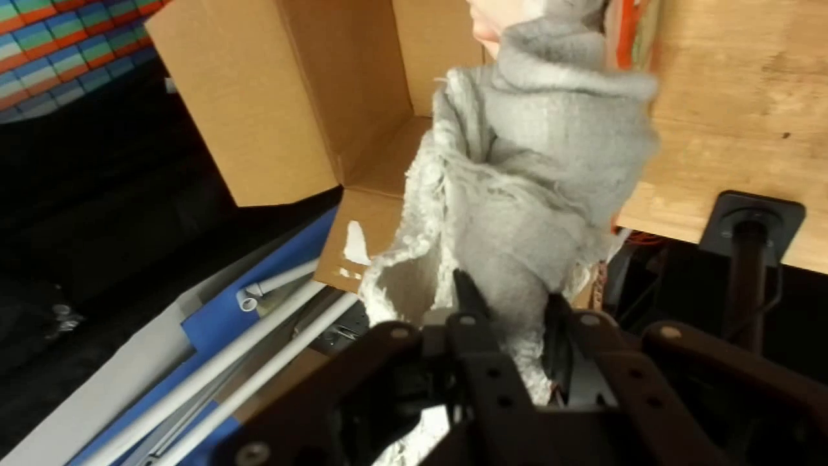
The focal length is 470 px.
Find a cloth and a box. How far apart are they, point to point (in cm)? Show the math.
Cloth: at (539, 144), depth ≈ 15.1 cm
Box: at (306, 75), depth ≈ 44.4 cm
Difference in the image plane ≈ 18.6 cm
Depth difference = 44.4 - 15.1 = 29.3 cm
Total distance = sqrt(difference in the image plane^2 + depth difference^2) = sqrt(18.6^2 + 29.3^2) = 34.7 cm
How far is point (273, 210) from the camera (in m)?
0.86
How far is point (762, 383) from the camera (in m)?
0.10
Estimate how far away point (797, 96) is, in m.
0.41
